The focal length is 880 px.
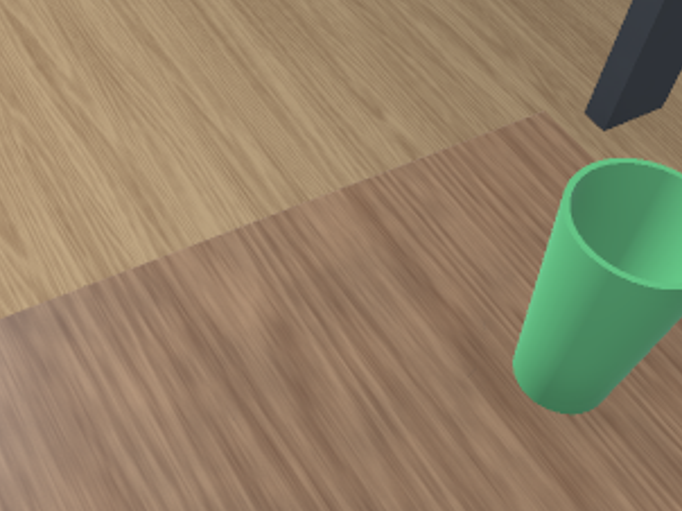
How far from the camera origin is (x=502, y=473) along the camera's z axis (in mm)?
395

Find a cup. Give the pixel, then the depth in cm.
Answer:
[610, 306], 34.3 cm

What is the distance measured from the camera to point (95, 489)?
0.370 meters

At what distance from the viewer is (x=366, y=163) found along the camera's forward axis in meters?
1.706

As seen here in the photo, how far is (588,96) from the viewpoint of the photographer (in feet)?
6.276

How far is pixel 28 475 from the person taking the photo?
371 mm

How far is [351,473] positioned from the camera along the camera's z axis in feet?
1.271
